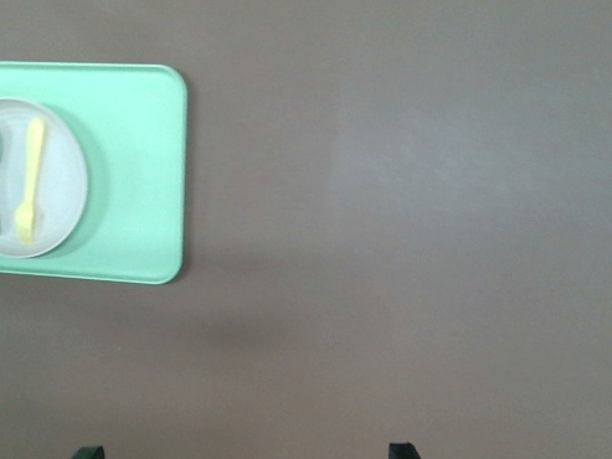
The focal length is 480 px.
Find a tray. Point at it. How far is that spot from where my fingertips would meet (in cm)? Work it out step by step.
Where the fingertips would meet: at (248, 452), depth ≈ 16.4 cm
Tray: at (123, 111), depth ≈ 58.8 cm
Ahead = object depth − fingertip depth = 58.8 − 16.4 = 42.4 cm
Right of the fingertips ≈ -18.1 cm
Down from the fingertips ≈ -26.5 cm
Total distance = √(ahead² + right² + down²) = √(42.4² + (-18.1)² + (-26.5)²) = 53.2 cm
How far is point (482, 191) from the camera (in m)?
0.553
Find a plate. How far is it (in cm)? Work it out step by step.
Location: (60, 200)
Opposite edges: (13, 99), (13, 257)
Size in pixels = 257 − 99 = 158 px
Real size ≈ 19.7 cm
Distance = focal length × real size ÷ size in pixels = 480 × 19.7 ÷ 158 = 59.8 cm
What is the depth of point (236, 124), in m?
0.577
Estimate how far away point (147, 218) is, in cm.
60.5
